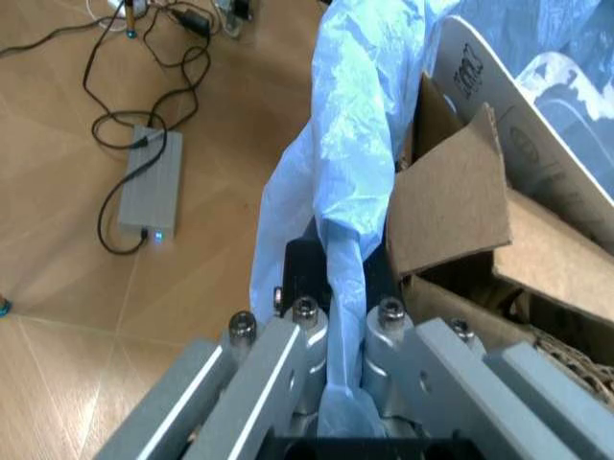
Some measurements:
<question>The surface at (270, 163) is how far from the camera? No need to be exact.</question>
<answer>Around 105 cm.</answer>
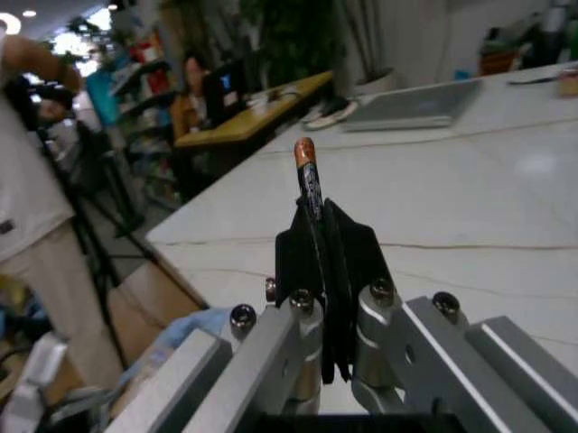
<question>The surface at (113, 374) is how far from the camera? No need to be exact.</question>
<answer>Around 129 cm.</answer>
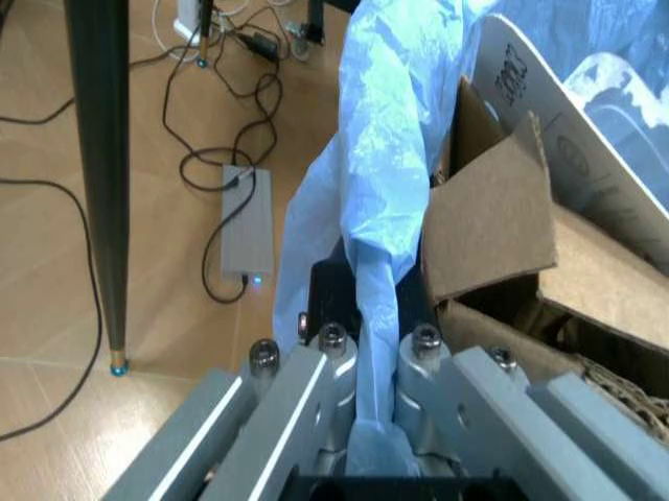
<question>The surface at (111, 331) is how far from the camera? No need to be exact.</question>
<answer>Around 62 cm.</answer>
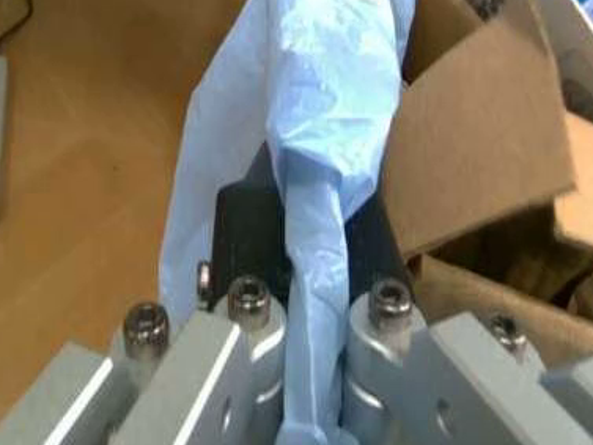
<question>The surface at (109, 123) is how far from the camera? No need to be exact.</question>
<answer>Around 97 cm.</answer>
